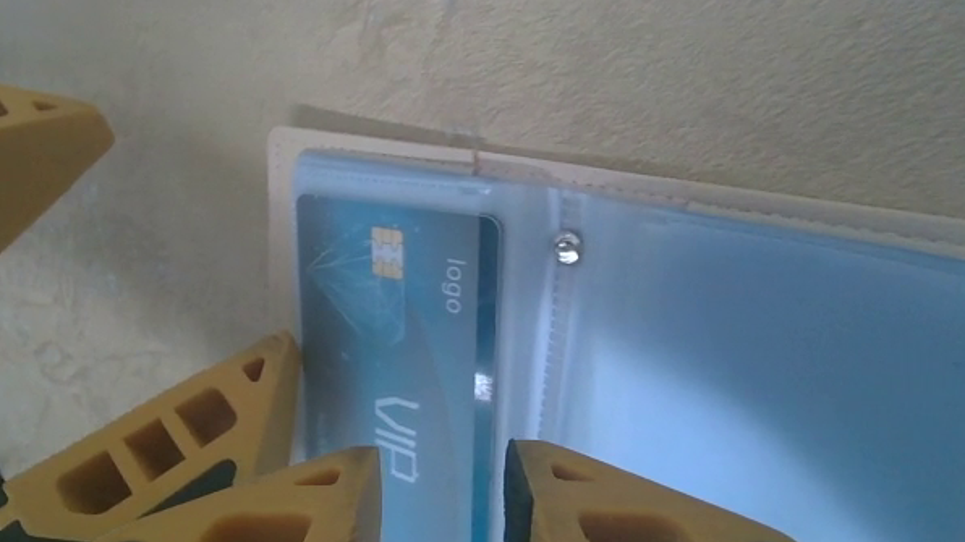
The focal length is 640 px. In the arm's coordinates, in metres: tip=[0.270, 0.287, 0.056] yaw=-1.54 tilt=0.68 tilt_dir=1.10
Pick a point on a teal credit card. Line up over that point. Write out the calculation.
Teal credit card: pixel (400, 343)
Spot straight below the gripper: (563, 389)
Offset right in the image ~ -0.036 m
Offset up in the image ~ 0.004 m
Image right, in the arm's axes = (cos(yaw), sin(yaw)) = (cos(-1.54), sin(-1.54)) = (0.031, -1.000)
Image up, in the arm's axes = (-sin(yaw), cos(yaw)) = (1.000, 0.031)
Move = offset right * image right + offset up * image up = -0.036 * (0.031, -1.000) + 0.004 * (1.000, 0.031) = (0.003, 0.036) m
Target = tip + move = (0.270, 0.287) + (0.003, 0.036) = (0.273, 0.323) m
Length of the move = sqrt(0.003**2 + 0.036**2) = 0.036 m
Lined up before moving (within 0.02 m)? 0.036 >= 0.02, so no
